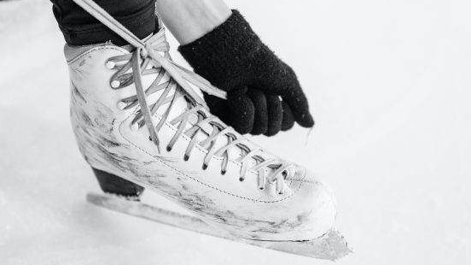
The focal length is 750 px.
what depth is the spot at pixel 389,108 at
Report lengths in inches. 42
Camera distance of the spot at pixel 105,100, in inches? 28
Camera distance of the black glove located at 248,80, in inches? 31
So how far away from us is the white figure skate located at 185,148 in this picture, in inches? 29
Can you tell how far the skate blade is from the camera, in inches? 32
What's the straight distance from the white figure skate located at 185,148 over to the skate blade located at 192,223, in inches? 4
Estimate the distance between the camera and the spot at pixel 171,86. Report lengths in inches. 29
What distance is the spot at pixel 116,200 from the camera at, in inches? 33
